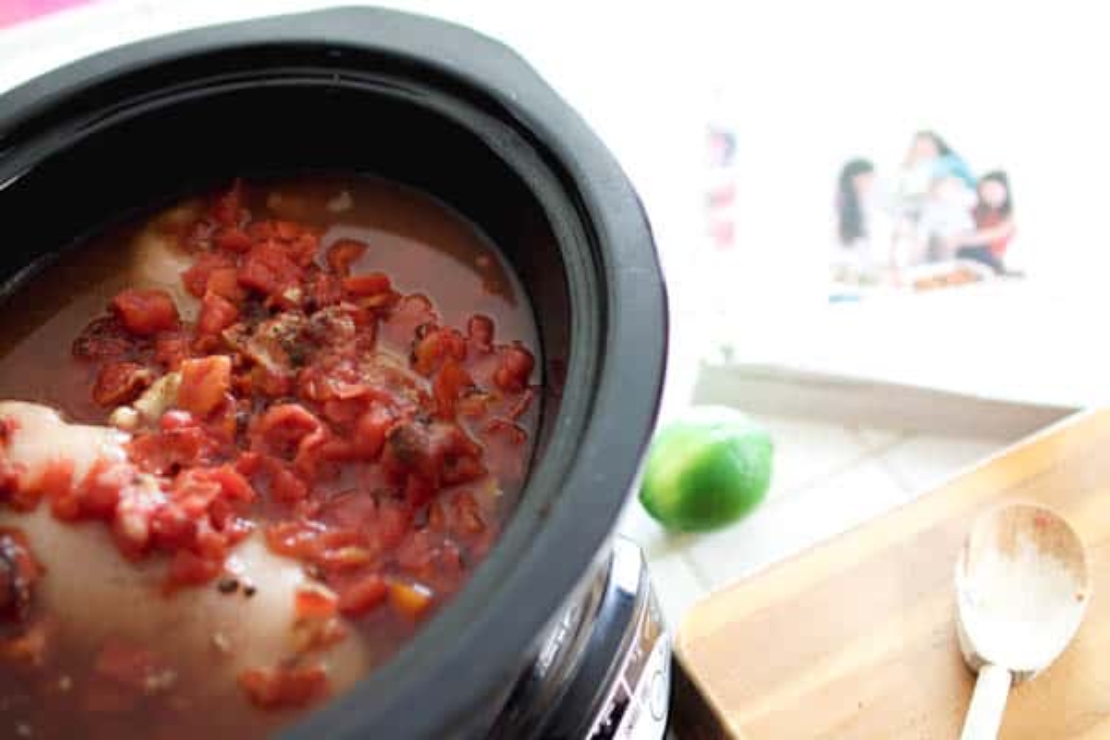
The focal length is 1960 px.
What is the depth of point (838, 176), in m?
0.917
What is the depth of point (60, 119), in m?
0.694
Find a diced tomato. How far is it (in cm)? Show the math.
Position in the image: (283, 687)
Opposite edges: (241, 687), (326, 685)
Span in the image = √((326 − 241)² + (687 − 685)²) = 85 px
Real span ≈ 2.7 cm
Distance from the camera = focal length × real span ÷ span in the image = 1960 × 2.7 ÷ 85 = 62.3 cm
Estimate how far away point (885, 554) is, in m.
0.771
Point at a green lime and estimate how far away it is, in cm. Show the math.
Position in the image: (707, 468)
Opposite edges: (648, 511), (764, 430)
Span in the image = √((764 − 648)² + (511 − 430)²) = 141 px
Real span ≈ 5.8 cm
Distance from the camera = focal length × real span ÷ span in the image = 1960 × 5.8 ÷ 141 = 80.6 cm
